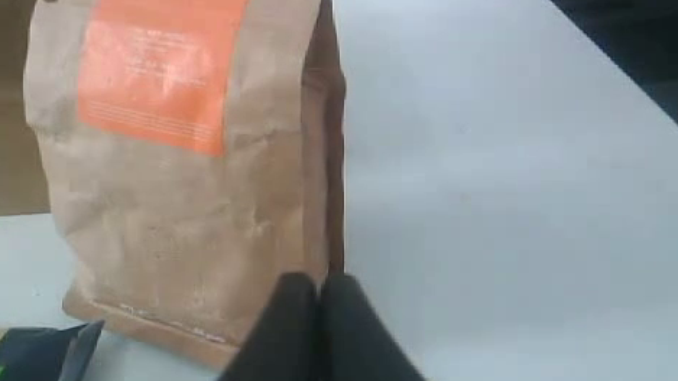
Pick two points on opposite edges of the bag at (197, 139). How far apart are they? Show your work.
True size ~ 13.4 cm
Edges: (37, 138), (341, 140)
Apparent size = sqrt((341 - 37)**2 + (140 - 138)**2) = 304 px
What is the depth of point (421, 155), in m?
0.427
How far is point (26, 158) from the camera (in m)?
0.406
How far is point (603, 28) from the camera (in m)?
1.761
